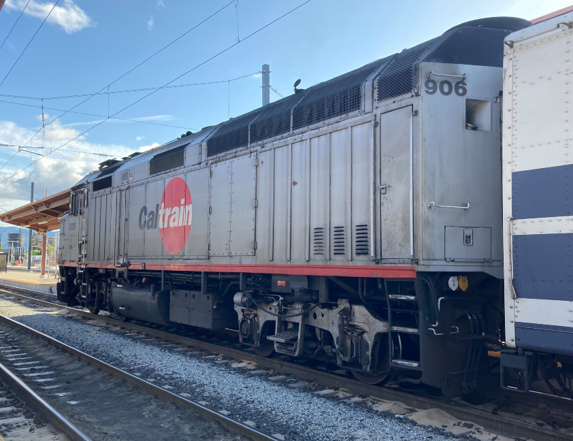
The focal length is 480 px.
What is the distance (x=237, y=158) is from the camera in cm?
913

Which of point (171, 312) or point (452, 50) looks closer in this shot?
point (452, 50)

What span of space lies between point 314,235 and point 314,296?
3.10 ft

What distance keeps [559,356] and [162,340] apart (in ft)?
27.9

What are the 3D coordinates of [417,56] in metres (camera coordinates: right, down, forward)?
(1.65, -2.06, 6.02)

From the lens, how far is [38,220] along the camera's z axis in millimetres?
32318

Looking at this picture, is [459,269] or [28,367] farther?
[28,367]

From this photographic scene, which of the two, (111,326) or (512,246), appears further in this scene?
(111,326)

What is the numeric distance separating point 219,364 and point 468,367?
14.3 ft

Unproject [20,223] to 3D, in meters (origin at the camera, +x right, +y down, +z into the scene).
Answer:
(-19.44, 0.23, 35.21)

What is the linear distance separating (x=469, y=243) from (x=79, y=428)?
487cm

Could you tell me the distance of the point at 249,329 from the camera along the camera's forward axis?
860 centimetres

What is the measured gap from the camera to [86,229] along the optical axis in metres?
15.9

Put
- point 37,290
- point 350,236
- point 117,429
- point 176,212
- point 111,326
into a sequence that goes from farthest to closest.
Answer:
point 37,290 > point 111,326 > point 176,212 > point 350,236 > point 117,429

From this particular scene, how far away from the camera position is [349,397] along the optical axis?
6.28 m

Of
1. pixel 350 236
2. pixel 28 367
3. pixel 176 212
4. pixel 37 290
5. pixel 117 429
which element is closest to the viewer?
pixel 117 429

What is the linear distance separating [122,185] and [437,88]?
33.8 feet

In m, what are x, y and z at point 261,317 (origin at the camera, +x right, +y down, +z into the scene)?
(-0.43, 1.68, 8.25)

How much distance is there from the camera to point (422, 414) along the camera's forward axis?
542 centimetres

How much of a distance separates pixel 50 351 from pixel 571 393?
929cm

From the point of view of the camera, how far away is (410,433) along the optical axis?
4.90 m

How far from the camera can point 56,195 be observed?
26.4m

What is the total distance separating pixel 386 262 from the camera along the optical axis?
5918mm
